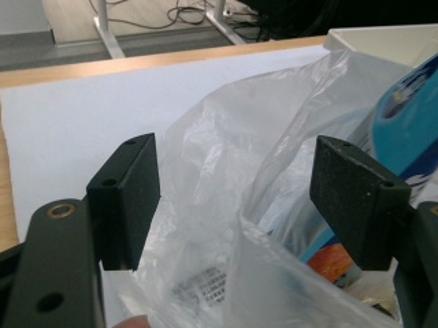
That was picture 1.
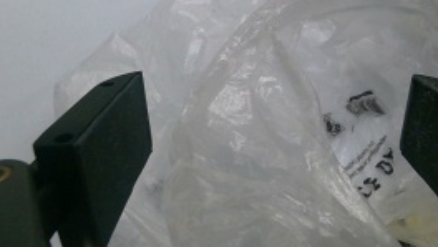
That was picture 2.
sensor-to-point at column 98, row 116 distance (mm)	82
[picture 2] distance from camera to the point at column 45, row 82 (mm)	268
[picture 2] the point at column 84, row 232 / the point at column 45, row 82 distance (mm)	217
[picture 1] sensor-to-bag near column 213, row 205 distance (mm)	289
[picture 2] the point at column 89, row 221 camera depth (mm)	79
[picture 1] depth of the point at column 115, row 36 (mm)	1660
